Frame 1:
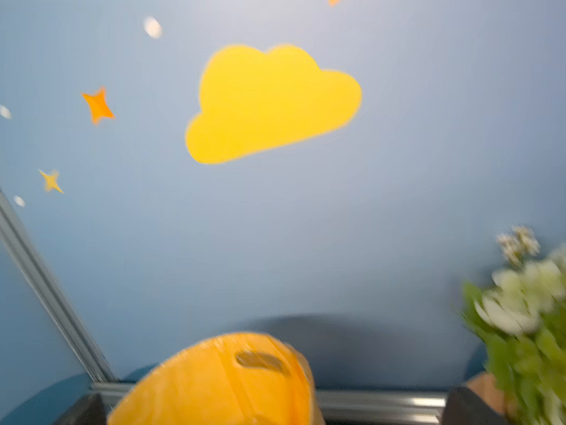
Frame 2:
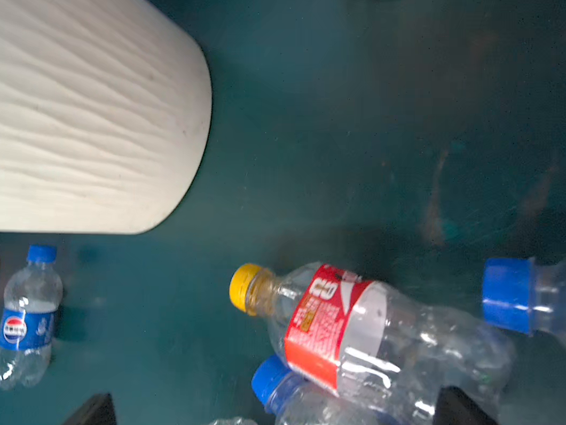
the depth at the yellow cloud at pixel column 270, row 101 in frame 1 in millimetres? That's 446 mm.
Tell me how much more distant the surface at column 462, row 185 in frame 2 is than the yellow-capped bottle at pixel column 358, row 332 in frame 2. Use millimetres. About 35 mm further away.
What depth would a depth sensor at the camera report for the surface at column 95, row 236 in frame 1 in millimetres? 642 mm.
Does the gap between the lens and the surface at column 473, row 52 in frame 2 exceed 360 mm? No
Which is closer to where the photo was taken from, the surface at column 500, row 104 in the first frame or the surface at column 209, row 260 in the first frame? Should be the surface at column 500, row 104 in the first frame.
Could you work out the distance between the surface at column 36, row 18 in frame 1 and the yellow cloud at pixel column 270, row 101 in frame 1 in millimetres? About 349 mm.
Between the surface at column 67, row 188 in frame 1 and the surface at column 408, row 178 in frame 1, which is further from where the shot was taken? Looks like the surface at column 67, row 188 in frame 1.
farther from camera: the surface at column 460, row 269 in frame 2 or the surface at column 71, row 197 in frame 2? The surface at column 71, row 197 in frame 2 is the more distant one.
